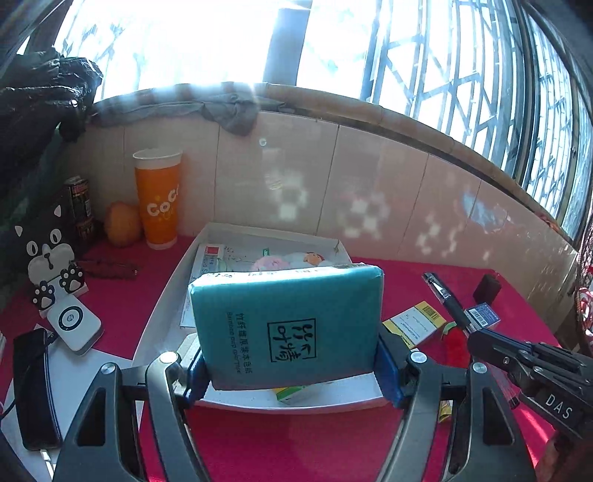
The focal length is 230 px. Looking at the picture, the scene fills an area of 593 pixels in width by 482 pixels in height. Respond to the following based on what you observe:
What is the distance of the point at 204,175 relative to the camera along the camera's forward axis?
0.364 m

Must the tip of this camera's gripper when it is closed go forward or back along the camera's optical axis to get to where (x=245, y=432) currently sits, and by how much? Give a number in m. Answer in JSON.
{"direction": "forward", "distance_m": 0.026}

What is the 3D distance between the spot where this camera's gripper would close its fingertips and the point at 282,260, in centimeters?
15.8

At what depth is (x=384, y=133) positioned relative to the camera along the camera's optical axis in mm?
381

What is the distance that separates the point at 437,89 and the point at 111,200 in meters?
0.939

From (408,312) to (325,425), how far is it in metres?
0.209

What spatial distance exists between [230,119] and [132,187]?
233 mm

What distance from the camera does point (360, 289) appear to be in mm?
83

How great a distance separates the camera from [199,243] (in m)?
0.349

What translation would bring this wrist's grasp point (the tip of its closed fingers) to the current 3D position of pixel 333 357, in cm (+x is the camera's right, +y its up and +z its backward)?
(1.6, -0.8, 4.7)

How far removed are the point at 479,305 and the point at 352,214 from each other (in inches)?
11.81

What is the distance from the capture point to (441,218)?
1.471 feet

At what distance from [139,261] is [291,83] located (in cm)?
45.7

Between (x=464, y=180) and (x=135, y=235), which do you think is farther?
(x=464, y=180)

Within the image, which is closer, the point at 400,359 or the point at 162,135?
the point at 400,359

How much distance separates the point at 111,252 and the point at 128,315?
165 mm

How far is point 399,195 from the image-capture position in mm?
415

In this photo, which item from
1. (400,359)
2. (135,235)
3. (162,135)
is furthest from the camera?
(135,235)

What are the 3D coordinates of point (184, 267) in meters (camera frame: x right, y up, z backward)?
(-0.151, -0.023, -0.291)

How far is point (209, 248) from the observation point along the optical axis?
341 mm

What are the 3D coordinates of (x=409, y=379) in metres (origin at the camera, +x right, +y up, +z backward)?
(0.043, -0.047, -0.067)

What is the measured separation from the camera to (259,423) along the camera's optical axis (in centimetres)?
16.8

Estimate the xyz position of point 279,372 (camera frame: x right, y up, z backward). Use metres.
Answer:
(-0.006, -0.047, -0.081)

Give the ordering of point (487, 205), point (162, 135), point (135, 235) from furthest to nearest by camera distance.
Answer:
point (487, 205) > point (135, 235) > point (162, 135)

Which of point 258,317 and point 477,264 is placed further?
point 477,264

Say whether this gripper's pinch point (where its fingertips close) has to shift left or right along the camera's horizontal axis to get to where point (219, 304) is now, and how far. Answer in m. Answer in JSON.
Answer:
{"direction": "left", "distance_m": 0.026}

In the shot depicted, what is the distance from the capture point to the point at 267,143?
349 mm
